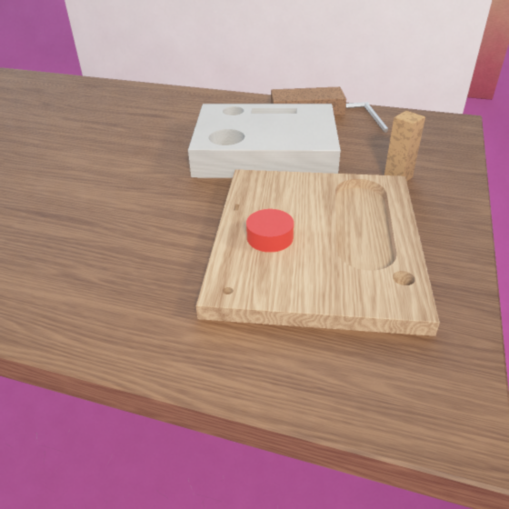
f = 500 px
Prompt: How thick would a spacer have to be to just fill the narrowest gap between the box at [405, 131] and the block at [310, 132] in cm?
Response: 5.1 cm.

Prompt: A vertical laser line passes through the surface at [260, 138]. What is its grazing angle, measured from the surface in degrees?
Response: 90°.

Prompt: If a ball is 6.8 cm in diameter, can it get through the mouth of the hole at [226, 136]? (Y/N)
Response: N.

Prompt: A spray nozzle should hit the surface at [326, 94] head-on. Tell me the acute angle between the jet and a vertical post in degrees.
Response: 1°.

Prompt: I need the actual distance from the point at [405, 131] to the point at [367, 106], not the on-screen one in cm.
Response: 20.1 cm.

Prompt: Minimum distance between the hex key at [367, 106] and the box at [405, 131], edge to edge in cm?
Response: 9.7 cm.

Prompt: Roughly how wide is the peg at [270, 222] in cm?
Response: 4.2 cm.

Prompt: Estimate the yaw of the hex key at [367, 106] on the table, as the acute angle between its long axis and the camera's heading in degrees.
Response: 7°.

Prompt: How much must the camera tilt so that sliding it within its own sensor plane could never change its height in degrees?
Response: 51°.

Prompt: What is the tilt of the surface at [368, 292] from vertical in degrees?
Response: 90°.

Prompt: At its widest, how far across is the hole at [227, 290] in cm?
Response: 0.8 cm.

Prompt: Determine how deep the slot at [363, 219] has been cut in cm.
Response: 1.1 cm.

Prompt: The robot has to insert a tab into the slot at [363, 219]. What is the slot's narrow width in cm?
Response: 5.1 cm.

